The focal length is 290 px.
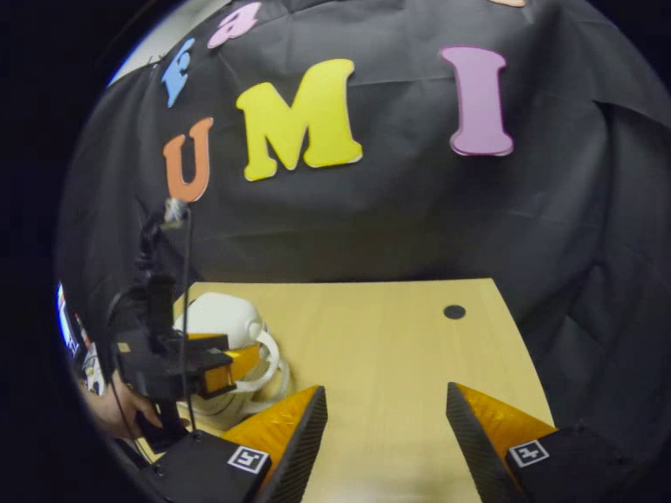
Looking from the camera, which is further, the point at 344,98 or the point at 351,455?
the point at 344,98

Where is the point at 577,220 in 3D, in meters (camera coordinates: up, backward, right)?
(0.140, -0.611, 0.698)

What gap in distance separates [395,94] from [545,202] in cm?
51.5

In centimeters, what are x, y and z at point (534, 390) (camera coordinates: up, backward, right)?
(-29.0, -37.9, 37.4)

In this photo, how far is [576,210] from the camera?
0.600 metres

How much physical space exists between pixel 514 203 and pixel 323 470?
2.703ft

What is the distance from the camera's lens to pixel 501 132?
56.8cm

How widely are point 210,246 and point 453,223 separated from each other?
79.7 centimetres

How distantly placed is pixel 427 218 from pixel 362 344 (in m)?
0.408

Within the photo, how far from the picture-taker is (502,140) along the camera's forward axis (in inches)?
22.74

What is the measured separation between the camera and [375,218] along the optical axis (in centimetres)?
77.0

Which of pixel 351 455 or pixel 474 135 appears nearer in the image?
pixel 351 455

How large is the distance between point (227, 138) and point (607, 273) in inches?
50.16

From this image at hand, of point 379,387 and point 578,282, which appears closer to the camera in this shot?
point 379,387

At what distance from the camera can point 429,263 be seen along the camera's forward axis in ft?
2.625

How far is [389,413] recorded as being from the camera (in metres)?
0.426

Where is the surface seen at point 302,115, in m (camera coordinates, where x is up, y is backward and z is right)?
(0.414, -0.680, -0.100)

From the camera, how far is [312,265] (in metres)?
0.897

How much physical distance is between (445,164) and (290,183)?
1.373 ft

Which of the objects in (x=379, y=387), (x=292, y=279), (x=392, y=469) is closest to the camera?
(x=392, y=469)

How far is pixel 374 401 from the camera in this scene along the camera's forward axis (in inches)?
18.09

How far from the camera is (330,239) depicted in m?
0.835

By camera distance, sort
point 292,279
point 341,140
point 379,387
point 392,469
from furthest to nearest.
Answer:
point 292,279, point 341,140, point 379,387, point 392,469
